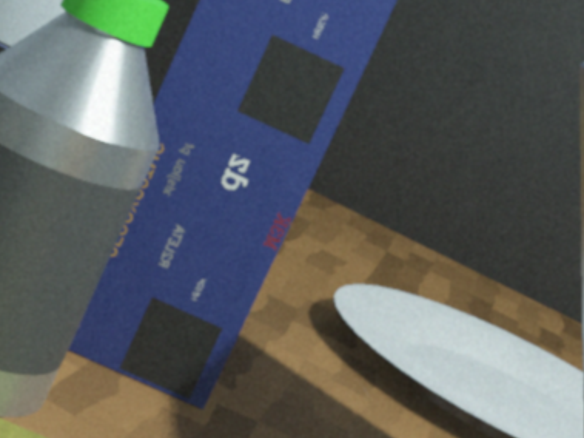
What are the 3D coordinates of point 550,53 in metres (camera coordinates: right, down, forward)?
(0.177, -0.113, 1.033)

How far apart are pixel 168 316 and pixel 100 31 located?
0.130 meters

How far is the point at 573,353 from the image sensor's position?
94.6cm

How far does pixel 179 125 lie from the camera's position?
534 mm

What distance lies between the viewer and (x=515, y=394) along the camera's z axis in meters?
0.766

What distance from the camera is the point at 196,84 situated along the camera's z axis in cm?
53.1

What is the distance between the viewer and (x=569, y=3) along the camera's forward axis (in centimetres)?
102.7

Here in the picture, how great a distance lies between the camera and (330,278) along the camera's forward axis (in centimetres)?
84.5

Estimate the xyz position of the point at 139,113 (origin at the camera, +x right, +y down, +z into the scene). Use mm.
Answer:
(-46, -32, 461)

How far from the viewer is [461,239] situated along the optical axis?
1.061m

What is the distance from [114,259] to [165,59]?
0.552m

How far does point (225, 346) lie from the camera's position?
54.9cm

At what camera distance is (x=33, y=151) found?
446mm

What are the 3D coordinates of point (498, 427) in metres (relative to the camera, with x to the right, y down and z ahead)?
(0.089, 0.090, 0.647)
